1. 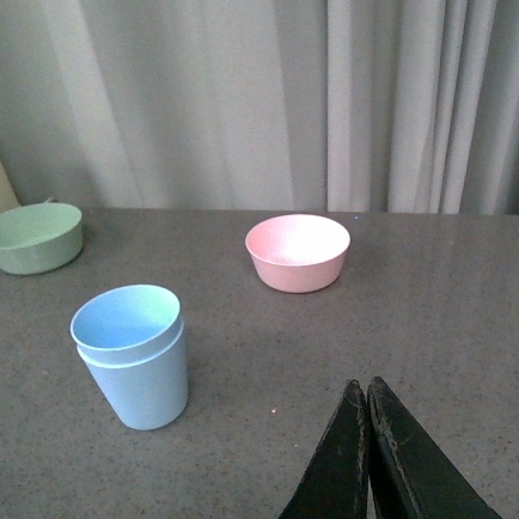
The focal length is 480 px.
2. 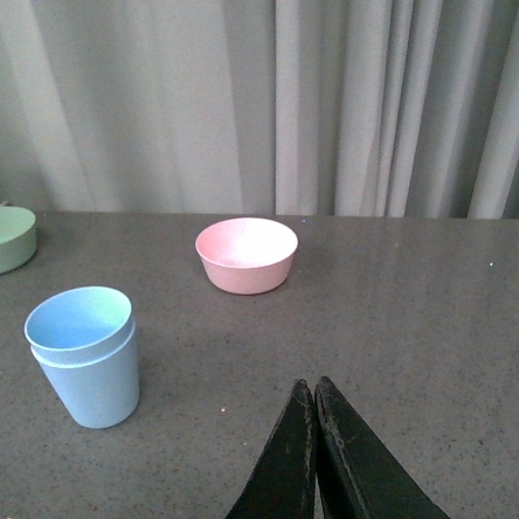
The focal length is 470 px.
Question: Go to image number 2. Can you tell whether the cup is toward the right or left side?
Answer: left

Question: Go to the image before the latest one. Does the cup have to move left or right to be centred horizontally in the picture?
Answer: right

